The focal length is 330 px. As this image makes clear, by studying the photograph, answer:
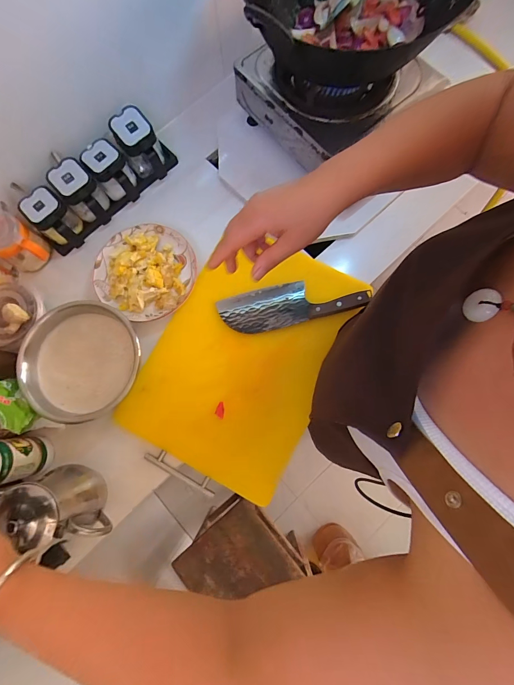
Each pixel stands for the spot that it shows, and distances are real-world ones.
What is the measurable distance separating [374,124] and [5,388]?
0.815 m

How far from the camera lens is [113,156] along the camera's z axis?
0.648 meters

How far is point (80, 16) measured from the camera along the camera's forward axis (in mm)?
586

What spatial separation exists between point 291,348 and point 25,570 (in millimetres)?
483

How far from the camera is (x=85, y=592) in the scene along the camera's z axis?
0.288 meters

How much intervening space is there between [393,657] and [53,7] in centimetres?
97.3

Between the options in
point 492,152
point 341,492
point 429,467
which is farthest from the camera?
point 341,492

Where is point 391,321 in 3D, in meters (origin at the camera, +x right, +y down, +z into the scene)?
(0.139, -0.021, 0.336)

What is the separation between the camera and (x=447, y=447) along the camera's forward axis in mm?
218

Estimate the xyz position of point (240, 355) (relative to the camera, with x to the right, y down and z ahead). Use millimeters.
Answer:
(-33, 25, 639)

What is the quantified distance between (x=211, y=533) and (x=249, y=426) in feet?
1.481

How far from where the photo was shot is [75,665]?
0.851ft

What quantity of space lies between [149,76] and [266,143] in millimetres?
275

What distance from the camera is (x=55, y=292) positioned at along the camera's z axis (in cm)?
88.5

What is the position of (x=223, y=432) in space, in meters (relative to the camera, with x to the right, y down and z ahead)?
(-0.062, 0.165, 0.598)

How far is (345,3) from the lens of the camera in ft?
1.801

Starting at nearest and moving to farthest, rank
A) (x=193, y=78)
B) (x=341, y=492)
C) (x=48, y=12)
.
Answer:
(x=48, y=12), (x=193, y=78), (x=341, y=492)

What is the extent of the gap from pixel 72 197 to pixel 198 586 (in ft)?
3.085

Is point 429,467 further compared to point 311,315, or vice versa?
point 311,315

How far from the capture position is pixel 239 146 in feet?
2.588

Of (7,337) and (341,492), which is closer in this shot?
(7,337)

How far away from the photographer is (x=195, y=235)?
2.406ft

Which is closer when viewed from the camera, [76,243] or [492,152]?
[492,152]
